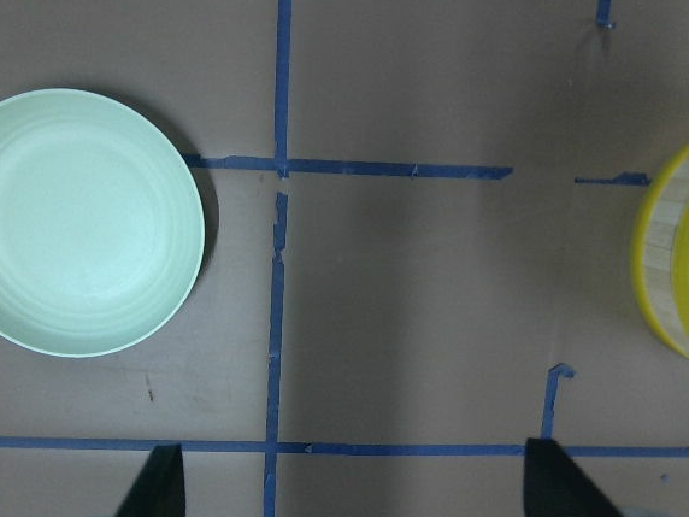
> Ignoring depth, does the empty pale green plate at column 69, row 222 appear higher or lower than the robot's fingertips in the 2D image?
In the 2D image, the empty pale green plate at column 69, row 222 appears higher than the robot's fingertips.
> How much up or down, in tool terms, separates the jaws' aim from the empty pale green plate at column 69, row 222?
Go 5 centimeters up.
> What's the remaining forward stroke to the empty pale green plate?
The empty pale green plate is 29 centimeters ahead.
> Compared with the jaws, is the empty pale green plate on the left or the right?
That's left.
